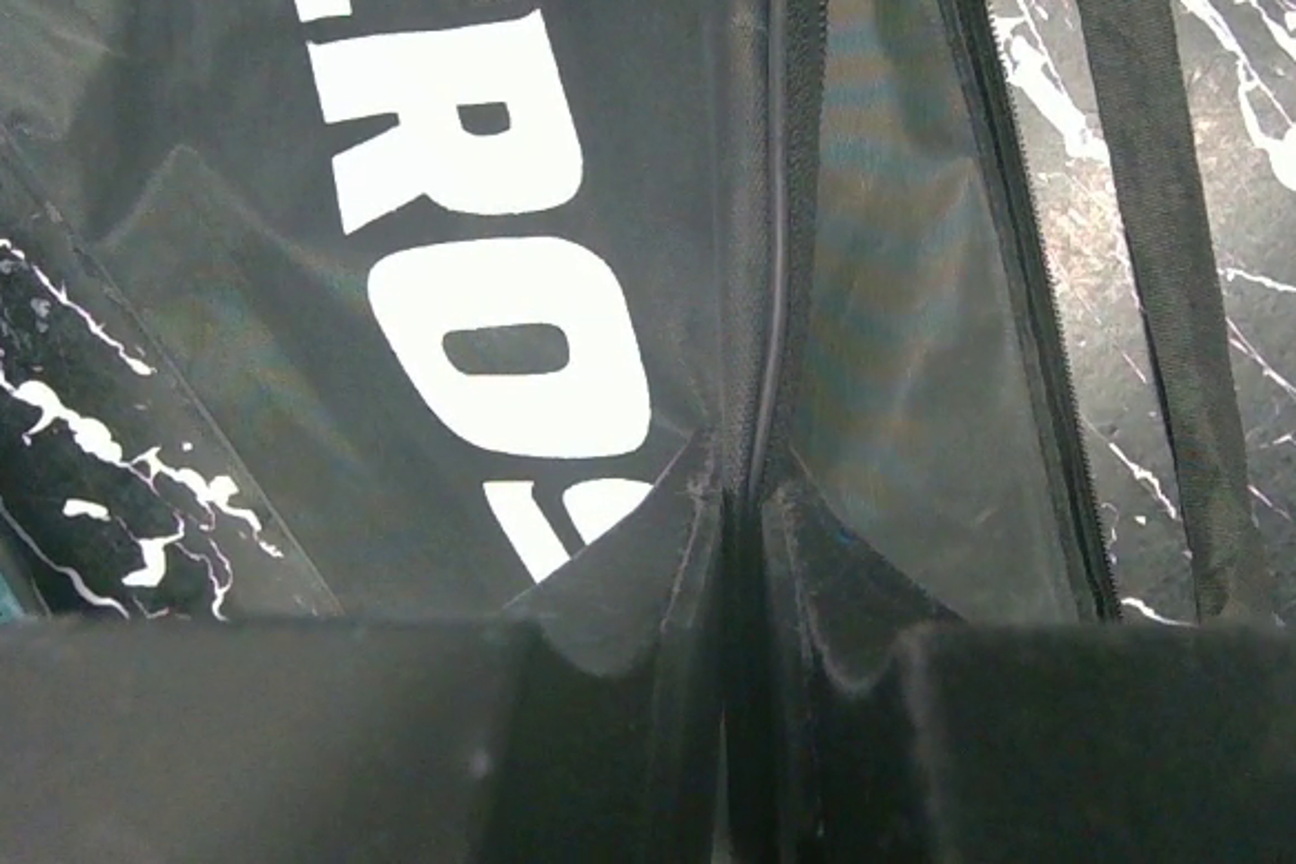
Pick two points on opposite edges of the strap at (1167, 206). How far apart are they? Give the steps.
Actual span ~ 1.9 cm
Endpoints: (1121, 215), (1204, 200)
Span in pixels = sqrt((1204 - 1121)**2 + (215 - 200)**2) = 84 px
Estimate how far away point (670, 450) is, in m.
0.231
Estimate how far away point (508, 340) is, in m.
0.227
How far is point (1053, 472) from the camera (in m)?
0.224
